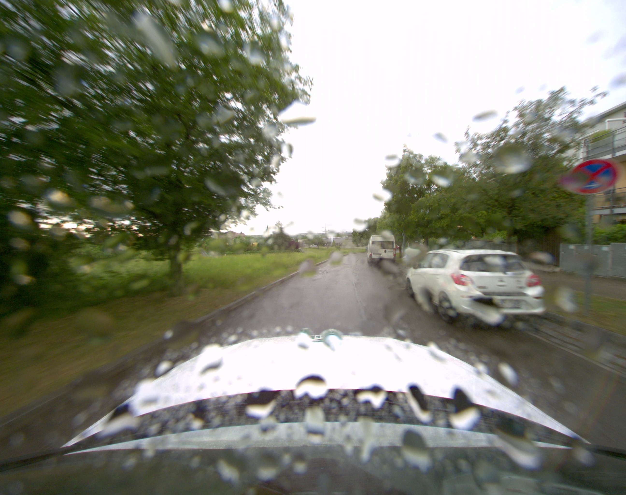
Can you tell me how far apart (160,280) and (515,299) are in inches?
364

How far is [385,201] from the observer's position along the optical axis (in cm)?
1403

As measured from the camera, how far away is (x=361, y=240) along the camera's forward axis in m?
62.7

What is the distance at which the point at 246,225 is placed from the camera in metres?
9.68

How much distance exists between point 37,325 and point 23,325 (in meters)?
0.22

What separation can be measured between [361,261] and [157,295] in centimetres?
1991

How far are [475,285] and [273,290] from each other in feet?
20.6

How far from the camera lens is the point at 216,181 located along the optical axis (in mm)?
6100

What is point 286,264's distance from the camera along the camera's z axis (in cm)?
1586

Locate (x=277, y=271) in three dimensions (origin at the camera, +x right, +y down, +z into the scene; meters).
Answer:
(-2.24, 1.43, 13.30)

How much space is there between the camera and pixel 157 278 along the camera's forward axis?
7.90 meters

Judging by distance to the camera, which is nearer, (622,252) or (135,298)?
(135,298)

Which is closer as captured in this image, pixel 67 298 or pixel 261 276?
pixel 67 298

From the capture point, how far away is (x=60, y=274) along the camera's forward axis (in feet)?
23.6

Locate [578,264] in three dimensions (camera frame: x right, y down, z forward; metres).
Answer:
(11.17, 0.77, 10.03)

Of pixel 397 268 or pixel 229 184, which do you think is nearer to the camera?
pixel 229 184

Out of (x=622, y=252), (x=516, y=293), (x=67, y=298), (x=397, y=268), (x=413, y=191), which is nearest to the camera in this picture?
(x=516, y=293)

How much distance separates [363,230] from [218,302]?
62.5 metres

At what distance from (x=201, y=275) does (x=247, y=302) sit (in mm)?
3600

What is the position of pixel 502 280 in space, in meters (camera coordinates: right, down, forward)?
(3.37, 0.63, 4.27)

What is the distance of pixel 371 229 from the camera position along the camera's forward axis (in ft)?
255

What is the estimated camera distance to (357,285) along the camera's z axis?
9.34 m

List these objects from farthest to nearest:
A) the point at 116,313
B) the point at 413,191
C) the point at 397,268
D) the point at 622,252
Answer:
1. the point at 397,268
2. the point at 413,191
3. the point at 622,252
4. the point at 116,313
